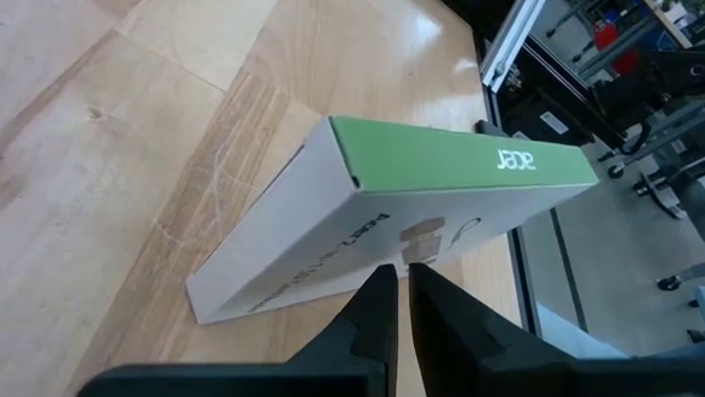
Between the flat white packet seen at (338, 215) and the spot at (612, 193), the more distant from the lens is the spot at (612, 193).
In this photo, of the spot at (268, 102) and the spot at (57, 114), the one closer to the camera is the spot at (57, 114).
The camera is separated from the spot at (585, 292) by 84.0 inches.
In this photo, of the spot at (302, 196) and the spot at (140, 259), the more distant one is the spot at (140, 259).
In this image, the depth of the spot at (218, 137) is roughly 6.3 inches.
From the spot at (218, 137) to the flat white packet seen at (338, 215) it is 4.1 inches.
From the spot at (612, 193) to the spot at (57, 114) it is 158.6 inches.
